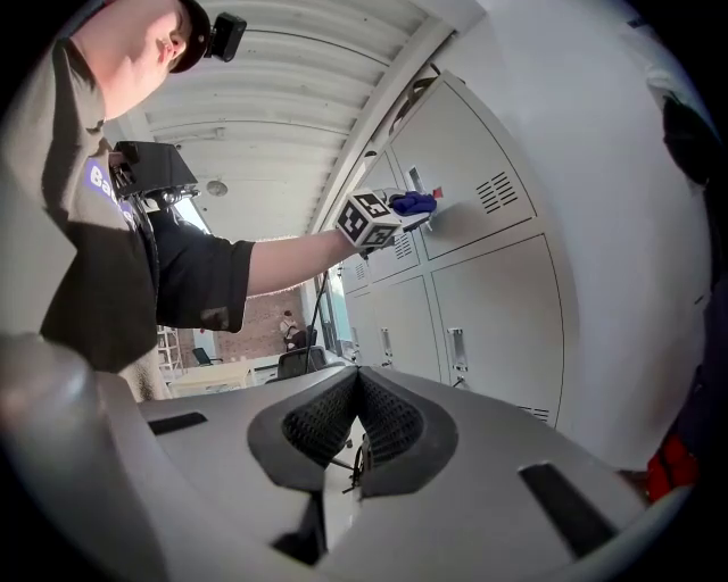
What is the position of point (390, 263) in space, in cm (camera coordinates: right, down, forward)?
(9.1, -7.8, 55.7)

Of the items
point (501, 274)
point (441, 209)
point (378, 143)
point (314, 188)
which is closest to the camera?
point (501, 274)

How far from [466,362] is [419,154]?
0.545 meters

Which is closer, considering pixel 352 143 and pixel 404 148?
pixel 404 148

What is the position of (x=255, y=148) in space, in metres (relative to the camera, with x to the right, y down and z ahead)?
(-0.997, -1.285, 1.177)

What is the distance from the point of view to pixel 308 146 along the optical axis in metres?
1.351

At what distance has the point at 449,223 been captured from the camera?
1.160ft

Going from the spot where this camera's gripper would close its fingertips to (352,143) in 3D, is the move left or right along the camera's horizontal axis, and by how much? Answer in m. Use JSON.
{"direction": "left", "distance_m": 0.090}

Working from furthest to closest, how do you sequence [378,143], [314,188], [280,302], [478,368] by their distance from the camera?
[280,302] > [314,188] > [378,143] > [478,368]

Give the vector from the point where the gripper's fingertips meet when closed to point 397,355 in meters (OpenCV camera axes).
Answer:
(0.128, 0.188, 0.466)

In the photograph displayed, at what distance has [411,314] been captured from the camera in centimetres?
49.9

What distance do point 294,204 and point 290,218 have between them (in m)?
0.361

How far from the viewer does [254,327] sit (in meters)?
3.283

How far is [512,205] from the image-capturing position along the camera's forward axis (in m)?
0.232

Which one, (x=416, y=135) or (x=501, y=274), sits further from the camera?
(x=416, y=135)

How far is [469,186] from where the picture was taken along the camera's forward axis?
296 mm

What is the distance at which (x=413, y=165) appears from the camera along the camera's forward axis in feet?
1.350

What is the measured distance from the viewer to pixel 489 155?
241 millimetres

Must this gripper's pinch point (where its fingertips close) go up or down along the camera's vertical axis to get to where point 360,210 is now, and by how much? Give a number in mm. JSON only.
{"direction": "up", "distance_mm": 167}

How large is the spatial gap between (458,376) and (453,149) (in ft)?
1.770

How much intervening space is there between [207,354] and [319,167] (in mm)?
4015

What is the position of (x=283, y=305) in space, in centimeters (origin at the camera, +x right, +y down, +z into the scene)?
(-174.8, 40.8, 358.5)

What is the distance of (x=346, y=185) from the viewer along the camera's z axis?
178.8 centimetres

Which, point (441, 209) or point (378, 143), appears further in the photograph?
point (378, 143)

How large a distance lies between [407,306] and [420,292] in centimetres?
6.9

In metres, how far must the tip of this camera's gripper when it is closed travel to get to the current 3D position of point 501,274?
0.322

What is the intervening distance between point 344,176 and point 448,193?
5.522 feet
